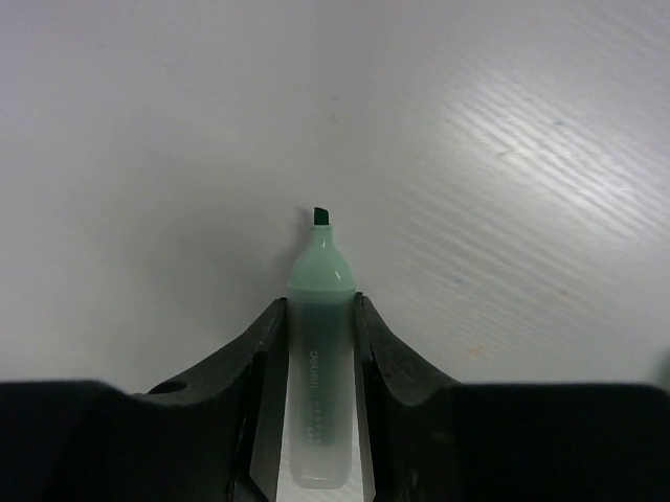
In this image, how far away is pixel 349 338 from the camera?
148 mm

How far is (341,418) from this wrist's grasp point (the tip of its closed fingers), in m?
0.041

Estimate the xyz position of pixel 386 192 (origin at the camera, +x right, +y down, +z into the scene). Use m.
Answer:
(0.018, -0.022, 0.149)

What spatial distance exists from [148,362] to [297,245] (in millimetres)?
78

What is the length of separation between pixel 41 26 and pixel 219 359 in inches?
5.62

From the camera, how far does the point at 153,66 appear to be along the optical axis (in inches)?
5.78

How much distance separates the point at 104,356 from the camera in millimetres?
166

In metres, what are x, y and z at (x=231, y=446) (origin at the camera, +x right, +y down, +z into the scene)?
(-0.017, 0.030, 0.065)

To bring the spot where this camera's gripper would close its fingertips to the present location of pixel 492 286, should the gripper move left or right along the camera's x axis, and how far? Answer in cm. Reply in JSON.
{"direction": "right", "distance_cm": 6.3}

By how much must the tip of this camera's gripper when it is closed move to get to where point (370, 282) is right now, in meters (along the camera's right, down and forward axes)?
(0.018, -0.008, 0.006)

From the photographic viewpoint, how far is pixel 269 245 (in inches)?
6.10

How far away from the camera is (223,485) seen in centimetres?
6.6

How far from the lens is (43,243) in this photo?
160 mm

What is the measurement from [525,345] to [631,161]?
7.5 centimetres

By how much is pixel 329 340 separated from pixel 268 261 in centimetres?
3.8

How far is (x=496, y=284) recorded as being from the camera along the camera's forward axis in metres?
0.153

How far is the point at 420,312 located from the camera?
0.511 ft

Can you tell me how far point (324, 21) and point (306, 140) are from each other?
0.041 meters

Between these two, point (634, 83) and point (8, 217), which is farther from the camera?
point (8, 217)

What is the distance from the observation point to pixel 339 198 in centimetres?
15.1

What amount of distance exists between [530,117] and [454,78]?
1.16 inches

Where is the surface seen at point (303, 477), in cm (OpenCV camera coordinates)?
(-1.3, 8.4, 15.4)

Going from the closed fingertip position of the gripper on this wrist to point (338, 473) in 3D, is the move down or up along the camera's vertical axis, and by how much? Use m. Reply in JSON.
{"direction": "down", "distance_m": 0.063}
